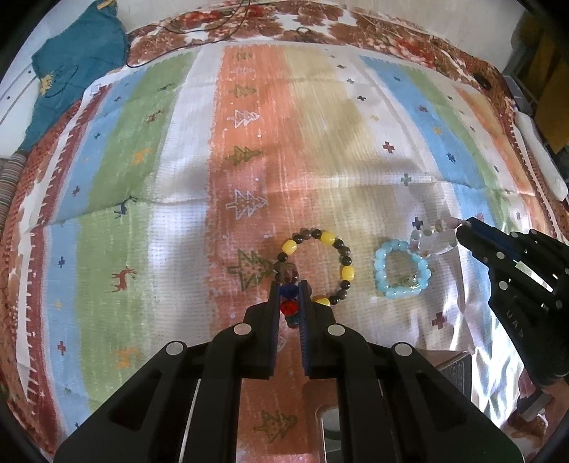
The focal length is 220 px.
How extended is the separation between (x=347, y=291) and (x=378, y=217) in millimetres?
88

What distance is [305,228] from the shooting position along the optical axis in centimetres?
21.7

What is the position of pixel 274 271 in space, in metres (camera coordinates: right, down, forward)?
(-0.013, 0.034, 0.200)

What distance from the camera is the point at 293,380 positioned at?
0.165 metres

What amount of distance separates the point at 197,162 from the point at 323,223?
15.9cm

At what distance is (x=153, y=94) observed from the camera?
0.276m

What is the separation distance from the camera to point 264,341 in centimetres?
7.5

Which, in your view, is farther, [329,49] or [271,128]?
[329,49]

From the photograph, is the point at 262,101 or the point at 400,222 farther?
the point at 262,101

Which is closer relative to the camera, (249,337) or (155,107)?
(249,337)

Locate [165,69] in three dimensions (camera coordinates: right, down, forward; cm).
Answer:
(-25.7, -34.8, 30.6)

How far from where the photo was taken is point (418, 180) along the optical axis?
24.2cm

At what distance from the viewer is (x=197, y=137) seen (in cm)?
24.3

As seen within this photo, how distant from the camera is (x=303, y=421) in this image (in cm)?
14.7

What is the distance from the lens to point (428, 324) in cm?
18.9

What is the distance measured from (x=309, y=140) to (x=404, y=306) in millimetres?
223

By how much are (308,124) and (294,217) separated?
139mm

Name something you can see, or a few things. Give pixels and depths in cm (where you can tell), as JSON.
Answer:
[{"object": "striped cloth", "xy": [142, 178], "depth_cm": 21.6}, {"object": "red-and-blue bracelet", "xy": [289, 301]}, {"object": "pale blue bracelet", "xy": [400, 271]}, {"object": "yellow-and-brown bracelet", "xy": [343, 264]}]
